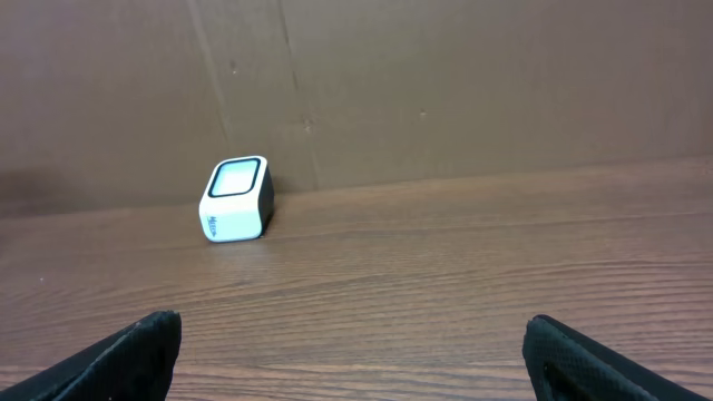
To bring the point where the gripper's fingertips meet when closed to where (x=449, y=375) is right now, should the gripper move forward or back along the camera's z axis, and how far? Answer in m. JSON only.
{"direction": "forward", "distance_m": 0.188}

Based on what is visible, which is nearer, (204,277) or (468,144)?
(204,277)

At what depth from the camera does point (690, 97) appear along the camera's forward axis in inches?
20.25

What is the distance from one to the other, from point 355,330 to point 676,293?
29.1 cm

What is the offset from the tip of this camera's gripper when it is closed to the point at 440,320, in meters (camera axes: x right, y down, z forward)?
(0.082, 0.078, 0.241)

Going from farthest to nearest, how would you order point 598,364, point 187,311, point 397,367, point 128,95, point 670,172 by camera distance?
point 128,95 > point 670,172 > point 187,311 > point 397,367 > point 598,364

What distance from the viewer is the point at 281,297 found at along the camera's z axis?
1.310 feet

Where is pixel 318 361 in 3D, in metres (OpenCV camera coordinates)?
(-0.031, 0.142, 0.314)

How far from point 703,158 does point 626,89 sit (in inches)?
6.51

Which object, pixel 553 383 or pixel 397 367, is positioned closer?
pixel 553 383

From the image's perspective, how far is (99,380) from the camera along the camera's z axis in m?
0.067

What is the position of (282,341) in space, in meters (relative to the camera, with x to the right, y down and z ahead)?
(-0.067, 0.135, 0.341)

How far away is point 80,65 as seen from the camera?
0.618 m

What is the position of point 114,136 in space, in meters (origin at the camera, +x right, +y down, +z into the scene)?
(-0.447, -0.117, 0.670)

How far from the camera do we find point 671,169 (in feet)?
1.723

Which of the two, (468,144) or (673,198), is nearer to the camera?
(673,198)

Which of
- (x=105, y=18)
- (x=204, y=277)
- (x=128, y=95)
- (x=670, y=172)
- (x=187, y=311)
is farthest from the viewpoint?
(x=128, y=95)

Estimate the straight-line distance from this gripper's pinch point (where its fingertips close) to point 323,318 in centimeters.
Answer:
28.0

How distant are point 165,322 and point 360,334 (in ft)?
0.879

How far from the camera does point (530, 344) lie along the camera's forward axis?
0.092 metres

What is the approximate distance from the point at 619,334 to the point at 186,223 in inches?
23.68

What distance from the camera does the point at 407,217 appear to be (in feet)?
1.697

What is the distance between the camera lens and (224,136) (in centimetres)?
63.9

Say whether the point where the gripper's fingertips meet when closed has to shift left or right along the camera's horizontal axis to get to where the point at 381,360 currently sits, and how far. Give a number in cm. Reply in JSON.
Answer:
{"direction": "right", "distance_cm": 2.4}

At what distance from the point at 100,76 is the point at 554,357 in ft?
2.518

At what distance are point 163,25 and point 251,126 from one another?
204mm

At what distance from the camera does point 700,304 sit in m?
0.307
